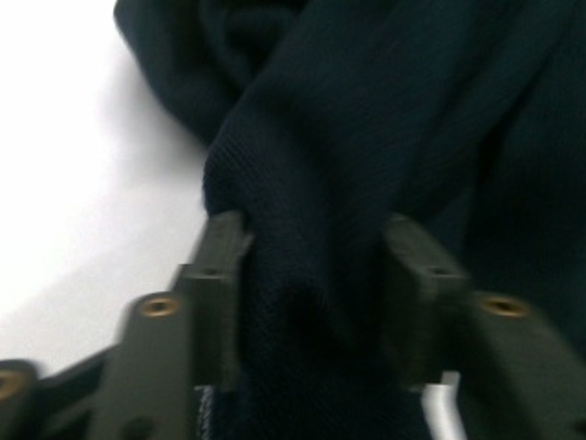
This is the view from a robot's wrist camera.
Input: the surface at (x=107, y=65) further from lens than the surface at (x=279, y=109)
Output: Yes.
Input: Distance of the surface at (x=387, y=378) relative to the cloth at (x=427, y=138) in m?
Output: Approximately 0.065 m.
Input: Going by depth from the camera, is the cloth at (x=427, y=138) the nearer one relative to the surface at (x=94, y=285)?
Output: Yes.
